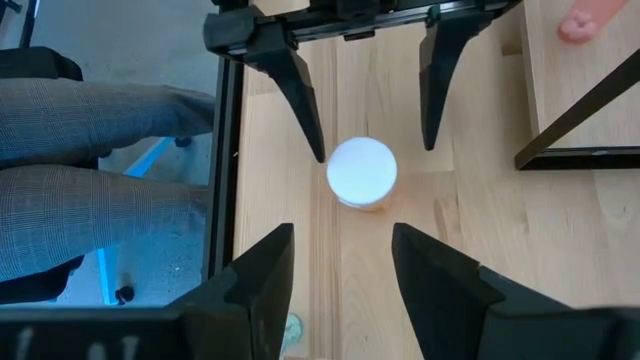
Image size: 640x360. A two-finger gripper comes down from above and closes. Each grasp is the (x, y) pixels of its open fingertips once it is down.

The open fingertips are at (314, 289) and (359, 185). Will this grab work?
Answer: No

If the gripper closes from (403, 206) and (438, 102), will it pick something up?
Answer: No

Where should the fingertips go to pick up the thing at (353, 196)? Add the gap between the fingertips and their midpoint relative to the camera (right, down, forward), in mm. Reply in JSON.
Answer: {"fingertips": [[324, 199], [407, 161]], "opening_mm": 67, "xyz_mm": [36, 0, 239]}

